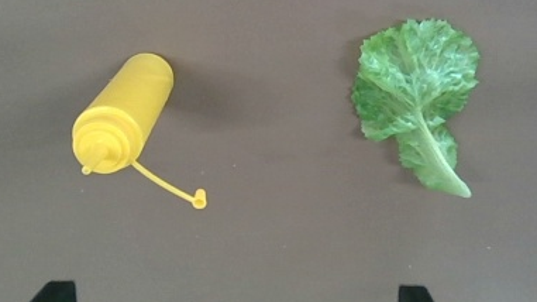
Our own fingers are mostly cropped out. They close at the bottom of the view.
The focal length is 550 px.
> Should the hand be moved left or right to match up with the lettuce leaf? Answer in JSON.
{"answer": "right"}
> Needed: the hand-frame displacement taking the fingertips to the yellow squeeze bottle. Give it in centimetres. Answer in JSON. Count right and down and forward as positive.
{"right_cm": -9.6, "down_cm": -1.5, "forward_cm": 19.5}
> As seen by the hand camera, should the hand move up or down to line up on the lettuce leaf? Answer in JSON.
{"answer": "up"}
